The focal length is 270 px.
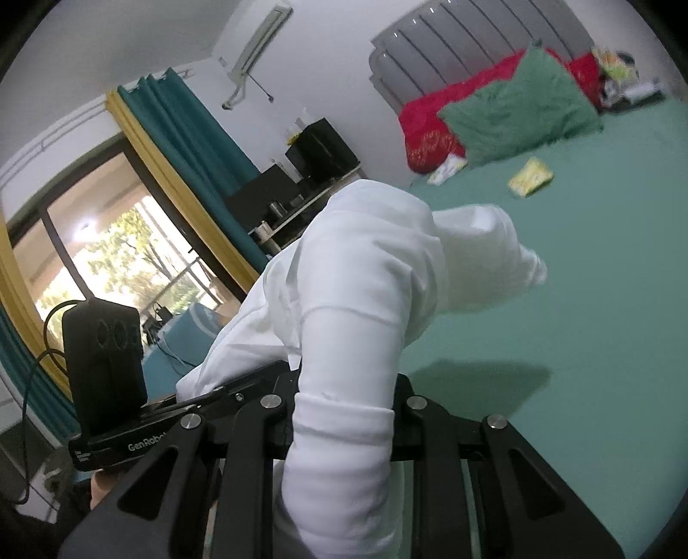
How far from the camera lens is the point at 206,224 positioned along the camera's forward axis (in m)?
1.403

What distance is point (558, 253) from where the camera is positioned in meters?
0.303

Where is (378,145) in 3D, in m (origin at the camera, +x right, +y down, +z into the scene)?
(0.256, -0.988, 1.696)

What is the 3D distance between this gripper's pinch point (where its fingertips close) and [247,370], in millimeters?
65

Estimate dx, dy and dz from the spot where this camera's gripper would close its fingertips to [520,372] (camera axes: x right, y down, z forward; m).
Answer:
(0.192, 0.059, 0.100)

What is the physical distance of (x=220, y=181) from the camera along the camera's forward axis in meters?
1.620

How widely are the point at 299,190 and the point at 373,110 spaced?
78.6 centimetres

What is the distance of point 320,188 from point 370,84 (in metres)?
0.816

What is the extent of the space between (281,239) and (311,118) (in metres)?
0.917

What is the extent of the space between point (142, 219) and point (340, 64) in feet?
8.591

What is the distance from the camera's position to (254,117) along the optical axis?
1.953 metres

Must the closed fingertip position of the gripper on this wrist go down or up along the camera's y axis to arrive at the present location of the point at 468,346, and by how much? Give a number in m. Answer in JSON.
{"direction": "down", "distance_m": 0.045}

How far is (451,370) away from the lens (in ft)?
0.997

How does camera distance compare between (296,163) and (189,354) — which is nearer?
(189,354)

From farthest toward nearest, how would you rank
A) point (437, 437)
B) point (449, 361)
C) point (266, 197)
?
point (266, 197), point (449, 361), point (437, 437)

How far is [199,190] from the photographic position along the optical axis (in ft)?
4.508

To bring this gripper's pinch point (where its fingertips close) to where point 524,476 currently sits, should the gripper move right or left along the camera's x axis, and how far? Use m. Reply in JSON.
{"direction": "right", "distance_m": 0.049}

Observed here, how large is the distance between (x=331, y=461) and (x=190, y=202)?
65.40 inches

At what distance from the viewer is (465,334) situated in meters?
0.336

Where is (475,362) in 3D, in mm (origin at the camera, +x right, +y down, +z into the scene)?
(163, 96, 286)

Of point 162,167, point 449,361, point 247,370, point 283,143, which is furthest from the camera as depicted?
point 283,143

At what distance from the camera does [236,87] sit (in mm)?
1816

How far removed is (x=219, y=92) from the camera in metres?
1.768

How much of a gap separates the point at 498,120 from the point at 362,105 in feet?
3.656

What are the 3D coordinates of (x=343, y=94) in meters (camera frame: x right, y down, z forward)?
(0.008, -1.341, 1.526)

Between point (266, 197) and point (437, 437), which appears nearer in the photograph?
point (437, 437)

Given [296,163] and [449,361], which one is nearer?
[449,361]
